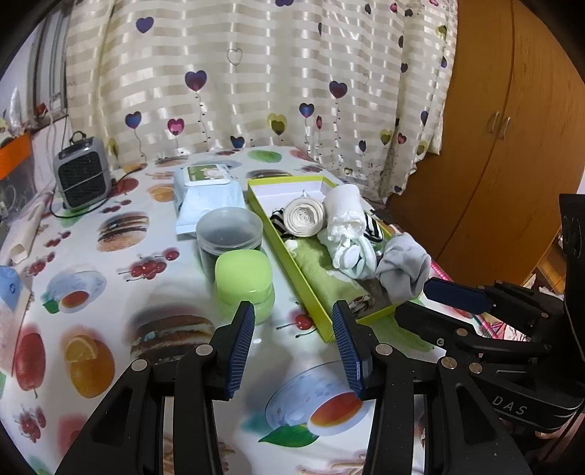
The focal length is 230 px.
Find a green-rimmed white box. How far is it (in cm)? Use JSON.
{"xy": [269, 195], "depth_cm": 38.8}
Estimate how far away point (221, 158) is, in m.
0.52
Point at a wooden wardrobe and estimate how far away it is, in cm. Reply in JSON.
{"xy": [480, 203], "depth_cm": 65.6}
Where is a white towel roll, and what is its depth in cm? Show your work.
Position in the image: (303, 216)
Edge pixels: (289, 232), (319, 201)
Size in pixels = sqrt((319 - 289)^2 + (232 - 201)^2) = 43 px
Physical size: about 4.7 cm
Depth = focal length * physical size / size in pixels = 230 * 4.7 / 43 = 25.1 cm
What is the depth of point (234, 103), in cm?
51.7
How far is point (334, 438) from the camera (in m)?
0.13
